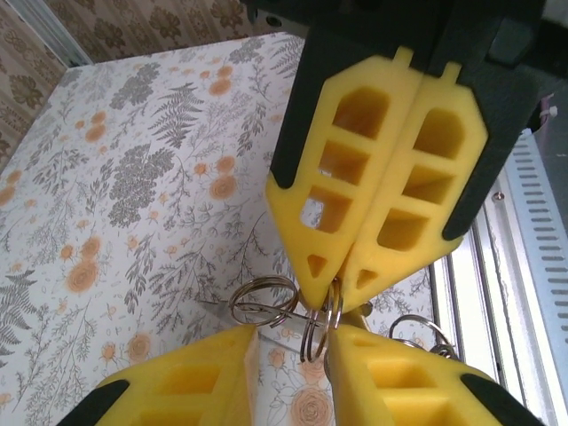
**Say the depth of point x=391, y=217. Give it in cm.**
9.4 centimetres.

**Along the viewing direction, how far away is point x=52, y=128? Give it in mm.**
654 millimetres.

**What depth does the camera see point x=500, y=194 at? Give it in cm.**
37.4 centimetres.

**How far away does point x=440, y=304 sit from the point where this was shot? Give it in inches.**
13.2 inches.

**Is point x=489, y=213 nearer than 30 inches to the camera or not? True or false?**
True.

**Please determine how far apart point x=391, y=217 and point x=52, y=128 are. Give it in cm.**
75.4 centimetres.

